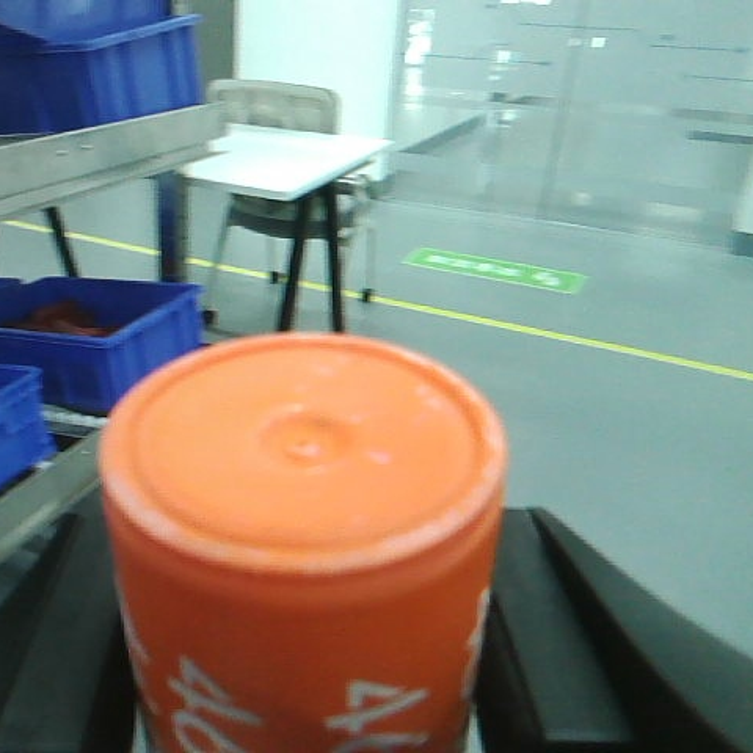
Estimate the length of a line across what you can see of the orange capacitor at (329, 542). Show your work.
Physical size ≈ 4.0 cm
Edges: (112, 542), (496, 542)
Size in pixels = 496 - 112 = 384 px
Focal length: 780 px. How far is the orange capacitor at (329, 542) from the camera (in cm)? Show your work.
Distance from the camera = focal length · physical size / size in pixels = 780 · 4.0 / 384 = 8.1 cm
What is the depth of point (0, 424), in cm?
119.5
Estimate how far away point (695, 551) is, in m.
2.220
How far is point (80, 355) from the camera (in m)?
1.404
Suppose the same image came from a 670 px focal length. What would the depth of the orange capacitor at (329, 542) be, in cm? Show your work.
Distance from the camera = focal length · physical size / size in pixels = 670 · 4.0 / 384 = 7.0 cm
